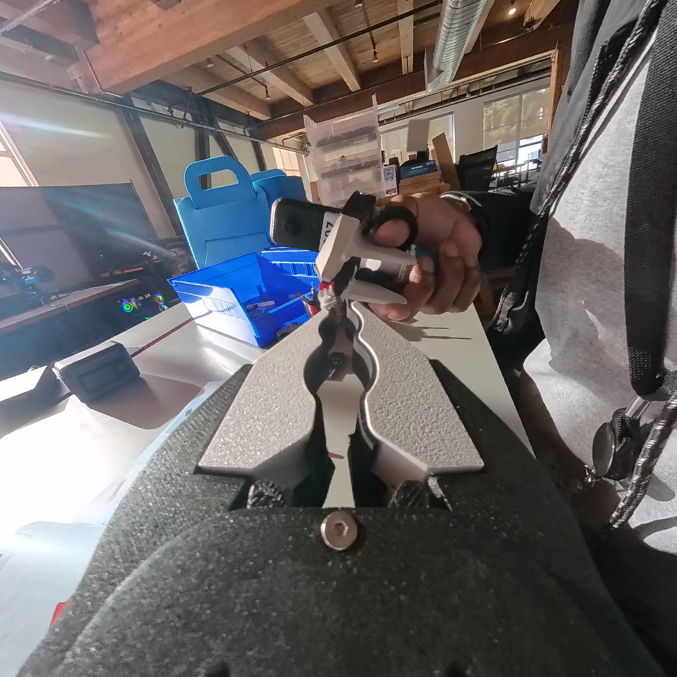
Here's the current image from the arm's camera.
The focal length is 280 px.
Next: the dark box near (96, 373) or the spot at (117, 314), which is closer to the camera?

dark box near (96, 373)

Can you measure the table near (450, 340) to the spot at (117, 314), in metres? Leave out the unit.

3.667

The table near (450, 340): less than 0.1 m from camera? True or false?

False

In this picture, how far from the camera is the spot at (398, 261), in metres? Leave out the unit.

0.187

In this picture, how far from the camera is the spot at (612, 151), in metres? Leave out the unit.

0.156

Is the camera closer to the spot at (254, 23) than to the spot at (375, 271)? True or false?

False

the depth at the spot at (574, 15), in metres? Leave out the unit.

4.692

Tell me how far it is between the dark box near (96, 373) and the spot at (254, 23). (Unit: metres) Leave out the unit.

4.362

